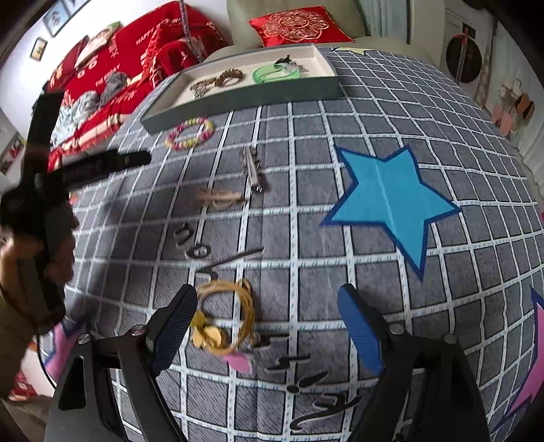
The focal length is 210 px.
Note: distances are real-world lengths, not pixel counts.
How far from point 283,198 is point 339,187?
4.7 cm

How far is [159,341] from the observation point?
66mm

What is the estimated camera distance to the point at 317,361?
0.109 metres

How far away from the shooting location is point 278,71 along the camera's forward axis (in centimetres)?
28.1

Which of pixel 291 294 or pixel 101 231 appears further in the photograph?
pixel 101 231

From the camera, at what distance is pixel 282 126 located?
0.210m

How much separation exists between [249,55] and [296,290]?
43.9 cm

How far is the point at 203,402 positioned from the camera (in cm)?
10.7

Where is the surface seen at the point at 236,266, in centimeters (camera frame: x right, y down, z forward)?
(-2.1, 2.5, 15.0)

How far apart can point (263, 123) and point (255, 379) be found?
0.245m

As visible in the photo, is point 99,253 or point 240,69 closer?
point 99,253

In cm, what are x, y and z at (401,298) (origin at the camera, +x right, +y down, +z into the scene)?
(9.1, 4.5, 11.5)

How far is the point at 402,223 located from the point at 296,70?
0.276 metres

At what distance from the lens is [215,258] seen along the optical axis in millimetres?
157

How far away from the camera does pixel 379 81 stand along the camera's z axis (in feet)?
0.772

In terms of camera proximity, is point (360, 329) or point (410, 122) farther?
point (410, 122)

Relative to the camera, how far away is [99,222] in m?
0.215

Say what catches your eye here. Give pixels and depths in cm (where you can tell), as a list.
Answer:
- blue paper star (391,201): 14.7 cm
- tan clip (221,197): 17.7 cm
- gold necklace (224,316)
- silver hair clip (252,168): 18.0 cm
